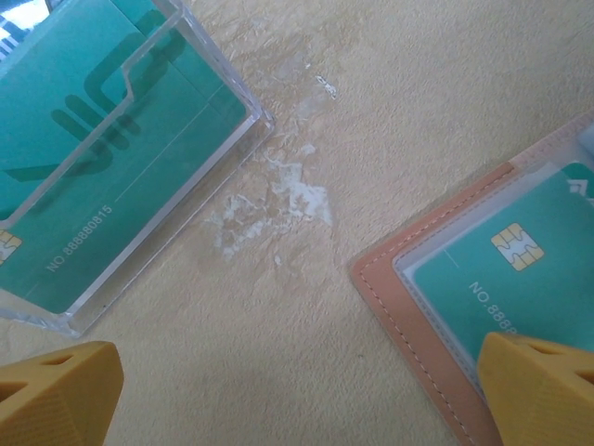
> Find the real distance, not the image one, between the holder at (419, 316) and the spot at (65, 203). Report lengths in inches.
4.3
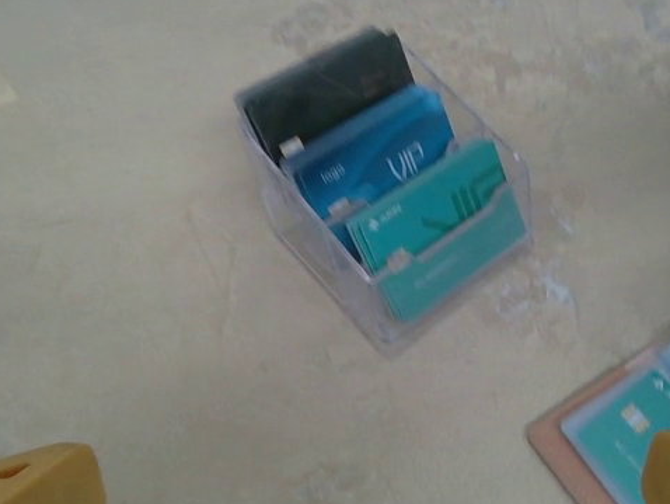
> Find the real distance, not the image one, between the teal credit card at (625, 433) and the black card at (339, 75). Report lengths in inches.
8.2
